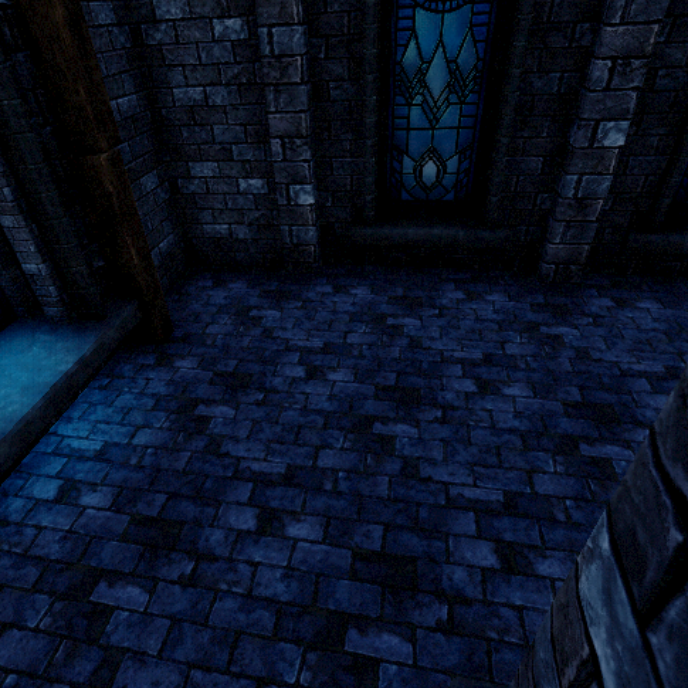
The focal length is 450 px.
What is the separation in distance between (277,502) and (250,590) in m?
0.58

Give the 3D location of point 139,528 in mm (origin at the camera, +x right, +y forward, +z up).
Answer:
(-1356, 2944, -1213)

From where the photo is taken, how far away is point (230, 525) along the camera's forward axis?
2957mm

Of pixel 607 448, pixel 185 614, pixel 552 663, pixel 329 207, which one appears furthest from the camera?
pixel 329 207

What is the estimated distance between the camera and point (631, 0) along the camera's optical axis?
372 cm

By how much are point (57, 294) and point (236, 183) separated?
2.41 meters

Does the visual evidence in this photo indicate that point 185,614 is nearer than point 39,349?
Yes

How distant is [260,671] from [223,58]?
500 cm

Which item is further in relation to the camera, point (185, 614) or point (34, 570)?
point (34, 570)

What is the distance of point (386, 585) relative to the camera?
2.66 m

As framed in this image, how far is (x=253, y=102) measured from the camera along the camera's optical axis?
15.1 feet

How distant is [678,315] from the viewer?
4727mm

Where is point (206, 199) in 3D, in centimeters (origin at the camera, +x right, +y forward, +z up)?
(-166, 531, 174)

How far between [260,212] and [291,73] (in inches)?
60.1

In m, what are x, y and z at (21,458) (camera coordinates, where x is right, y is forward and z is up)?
(-2.50, 3.39, -0.88)

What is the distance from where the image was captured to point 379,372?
13.6ft

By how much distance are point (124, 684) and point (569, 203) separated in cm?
525

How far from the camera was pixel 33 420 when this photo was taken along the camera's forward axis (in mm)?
3001

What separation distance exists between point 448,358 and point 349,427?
1.25 meters

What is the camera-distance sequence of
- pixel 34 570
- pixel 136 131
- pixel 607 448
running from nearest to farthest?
pixel 34 570 → pixel 607 448 → pixel 136 131

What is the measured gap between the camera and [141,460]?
3384mm

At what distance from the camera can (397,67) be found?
4.62m

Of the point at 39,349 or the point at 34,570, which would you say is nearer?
the point at 34,570
